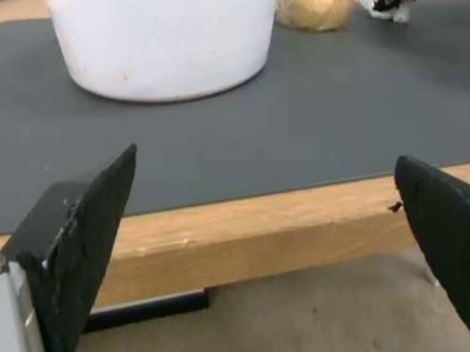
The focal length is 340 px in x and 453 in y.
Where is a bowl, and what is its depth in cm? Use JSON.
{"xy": [159, 5], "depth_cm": 21.7}
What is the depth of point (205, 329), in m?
1.048
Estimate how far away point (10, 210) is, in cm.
16.9
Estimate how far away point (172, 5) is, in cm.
21.9
